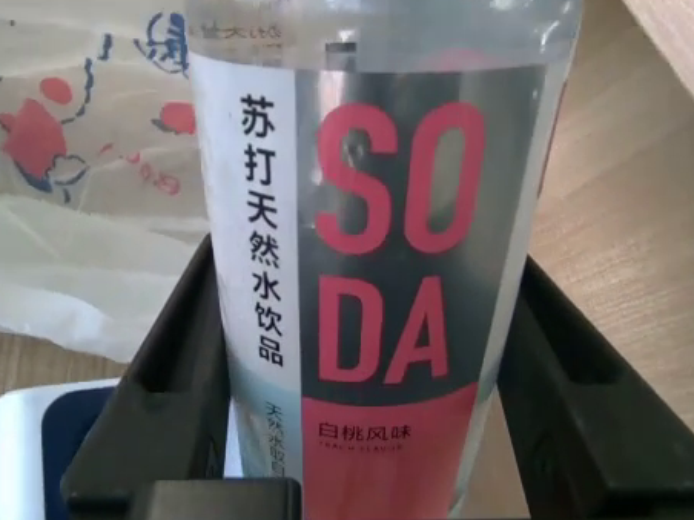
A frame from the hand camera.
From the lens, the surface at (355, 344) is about 0.074 metres away.
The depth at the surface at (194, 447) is 0.068 metres.
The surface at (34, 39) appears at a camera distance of 0.260 metres.
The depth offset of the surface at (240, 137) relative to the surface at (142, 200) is -0.238 metres.
